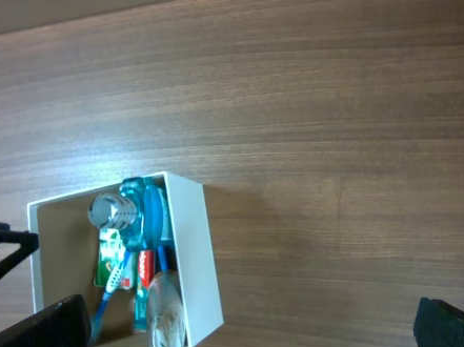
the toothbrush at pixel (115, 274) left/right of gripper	left
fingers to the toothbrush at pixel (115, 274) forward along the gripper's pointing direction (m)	0.280
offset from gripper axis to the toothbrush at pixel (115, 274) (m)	left: 0.190, down: 0.213
